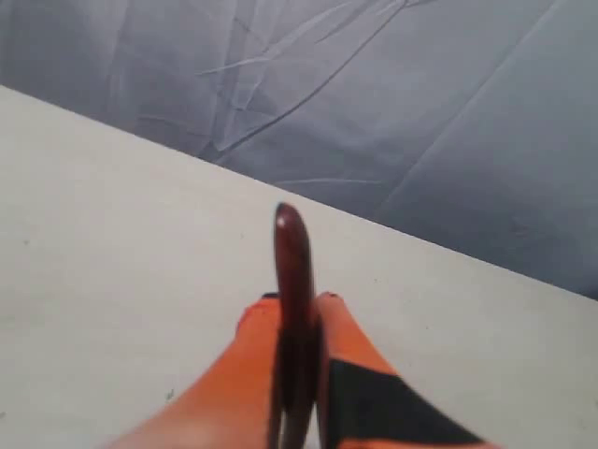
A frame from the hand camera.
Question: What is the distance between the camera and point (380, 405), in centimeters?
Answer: 7.0 cm

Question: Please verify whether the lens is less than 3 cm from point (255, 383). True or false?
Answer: false

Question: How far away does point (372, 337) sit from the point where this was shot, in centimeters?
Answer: 39.0 cm

